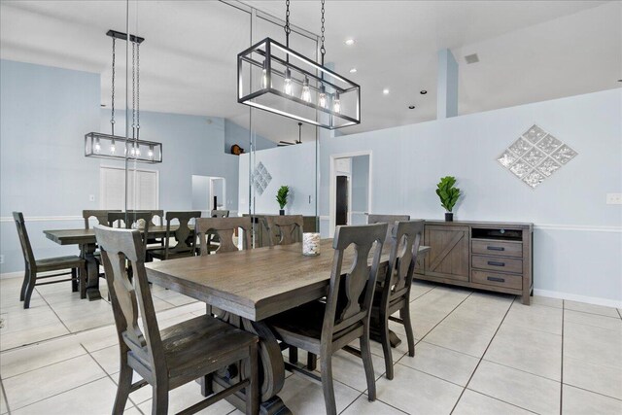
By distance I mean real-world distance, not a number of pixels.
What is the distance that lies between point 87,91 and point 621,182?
5.29 metres

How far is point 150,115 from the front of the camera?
288 cm

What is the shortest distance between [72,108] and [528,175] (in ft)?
15.8

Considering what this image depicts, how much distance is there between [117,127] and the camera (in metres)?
2.64

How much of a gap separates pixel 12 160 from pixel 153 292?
174cm

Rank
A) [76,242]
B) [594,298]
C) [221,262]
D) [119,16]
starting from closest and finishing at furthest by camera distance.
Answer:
[221,262] → [76,242] → [119,16] → [594,298]

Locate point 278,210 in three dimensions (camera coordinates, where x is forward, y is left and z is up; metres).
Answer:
(4.92, 0.52, -0.05)

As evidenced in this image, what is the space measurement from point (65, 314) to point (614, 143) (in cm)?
575

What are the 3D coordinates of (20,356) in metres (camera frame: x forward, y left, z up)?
(2.25, 2.13, -1.09)

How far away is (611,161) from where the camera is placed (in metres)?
3.33

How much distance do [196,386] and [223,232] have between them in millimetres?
1052

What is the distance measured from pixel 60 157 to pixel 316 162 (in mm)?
3730

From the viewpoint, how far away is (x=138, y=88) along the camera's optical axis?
9.34ft

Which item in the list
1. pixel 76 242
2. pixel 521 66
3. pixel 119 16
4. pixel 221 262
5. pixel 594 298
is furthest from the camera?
pixel 521 66

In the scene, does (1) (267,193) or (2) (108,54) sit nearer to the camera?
(2) (108,54)

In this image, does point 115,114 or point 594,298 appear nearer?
point 115,114

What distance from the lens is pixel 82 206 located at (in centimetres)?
249

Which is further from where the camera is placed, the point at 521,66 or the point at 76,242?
the point at 521,66

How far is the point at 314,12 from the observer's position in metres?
3.73

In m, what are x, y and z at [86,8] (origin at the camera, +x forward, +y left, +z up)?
(2.88, 2.11, 1.88)

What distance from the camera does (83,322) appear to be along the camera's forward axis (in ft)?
8.79

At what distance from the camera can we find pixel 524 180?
12.6 ft

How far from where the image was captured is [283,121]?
13.5 ft
